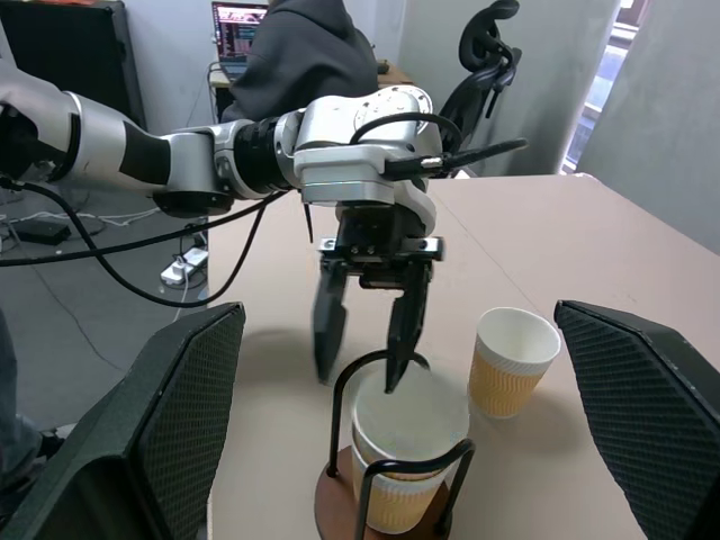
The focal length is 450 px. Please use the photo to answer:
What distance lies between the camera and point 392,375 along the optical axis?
0.882ft

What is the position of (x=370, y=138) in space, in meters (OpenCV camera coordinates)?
(0.011, -0.084, 0.286)

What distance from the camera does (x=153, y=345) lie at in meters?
0.076

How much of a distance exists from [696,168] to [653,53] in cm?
32.6

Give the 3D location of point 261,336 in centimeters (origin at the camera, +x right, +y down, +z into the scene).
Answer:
(-9.7, 7.0, 47.6)

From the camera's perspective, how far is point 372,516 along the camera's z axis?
29.5 cm

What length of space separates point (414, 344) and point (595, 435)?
0.181 m

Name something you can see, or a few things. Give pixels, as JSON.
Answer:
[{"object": "laptop screen", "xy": [237, 19]}, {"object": "seated person", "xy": [302, 55]}]

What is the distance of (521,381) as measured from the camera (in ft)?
1.274

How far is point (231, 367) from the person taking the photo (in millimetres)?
92

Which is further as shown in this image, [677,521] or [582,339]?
[582,339]

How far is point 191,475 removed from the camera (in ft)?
0.235

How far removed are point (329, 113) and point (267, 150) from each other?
0.070 m

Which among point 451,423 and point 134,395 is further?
point 451,423

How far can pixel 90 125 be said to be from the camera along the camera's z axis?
12.29 inches

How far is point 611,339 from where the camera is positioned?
8.2 cm

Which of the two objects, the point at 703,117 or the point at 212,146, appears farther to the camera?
the point at 703,117

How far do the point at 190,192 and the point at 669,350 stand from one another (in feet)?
1.169
